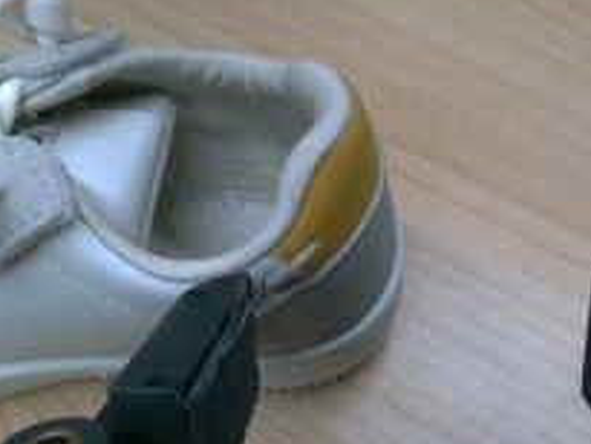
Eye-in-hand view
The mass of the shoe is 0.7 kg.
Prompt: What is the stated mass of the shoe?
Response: 0.7 kg.

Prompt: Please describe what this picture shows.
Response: A white shoe with a yellow and grey heel rests on a pale wood-grain surface, with dark gripper parts visible at the edges of the view.

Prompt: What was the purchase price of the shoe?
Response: The photo cannot show that.

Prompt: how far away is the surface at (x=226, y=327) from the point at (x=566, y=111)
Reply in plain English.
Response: My estimate is 16.4cm.

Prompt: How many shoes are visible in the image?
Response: One shoe.

